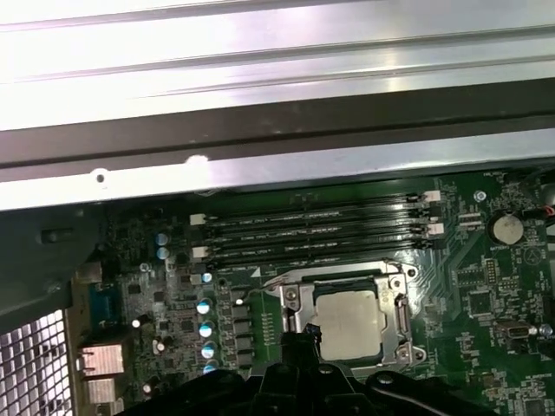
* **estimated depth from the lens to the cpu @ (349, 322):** 22 cm.
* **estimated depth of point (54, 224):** 15 cm.
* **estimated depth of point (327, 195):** 23 cm.
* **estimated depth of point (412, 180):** 23 cm.
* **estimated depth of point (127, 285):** 23 cm.
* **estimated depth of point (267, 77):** 25 cm.
